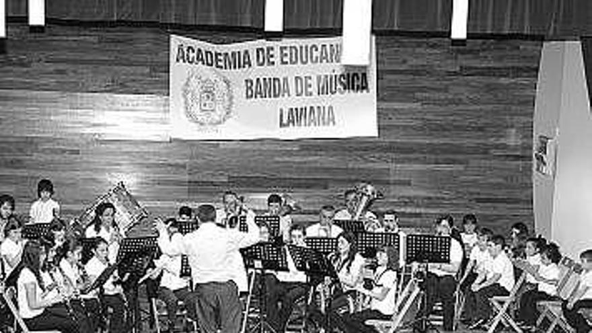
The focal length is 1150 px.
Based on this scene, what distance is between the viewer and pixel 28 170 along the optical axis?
47.6ft

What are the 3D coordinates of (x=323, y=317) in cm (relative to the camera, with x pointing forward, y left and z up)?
(1073, -26, -141)

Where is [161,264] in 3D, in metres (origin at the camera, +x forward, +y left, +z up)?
(11.30, 1.33, -0.97)

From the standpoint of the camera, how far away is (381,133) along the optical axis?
14.9 meters

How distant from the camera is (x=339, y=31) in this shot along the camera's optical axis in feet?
41.3

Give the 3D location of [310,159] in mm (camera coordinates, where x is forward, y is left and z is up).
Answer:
(14828, -187, 87)

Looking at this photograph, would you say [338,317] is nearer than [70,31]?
Yes

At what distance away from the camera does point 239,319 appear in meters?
10.2

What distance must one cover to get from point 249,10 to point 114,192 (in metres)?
2.86

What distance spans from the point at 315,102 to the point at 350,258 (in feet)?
12.1

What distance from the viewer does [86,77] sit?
47.8 feet

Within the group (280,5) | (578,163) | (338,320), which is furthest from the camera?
(578,163)

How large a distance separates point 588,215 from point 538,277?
7.16 ft

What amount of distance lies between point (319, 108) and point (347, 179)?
47.5 inches

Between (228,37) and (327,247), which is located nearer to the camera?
(327,247)

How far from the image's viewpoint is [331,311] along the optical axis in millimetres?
10719

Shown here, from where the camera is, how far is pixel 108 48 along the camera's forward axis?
1459 cm

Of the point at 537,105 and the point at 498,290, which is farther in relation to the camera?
the point at 537,105

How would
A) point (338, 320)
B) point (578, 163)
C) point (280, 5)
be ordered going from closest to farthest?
1. point (280, 5)
2. point (338, 320)
3. point (578, 163)

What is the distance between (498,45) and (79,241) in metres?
6.81

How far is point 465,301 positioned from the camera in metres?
12.1

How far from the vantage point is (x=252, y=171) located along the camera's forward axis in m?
14.8

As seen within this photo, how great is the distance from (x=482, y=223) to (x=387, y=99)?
2036mm
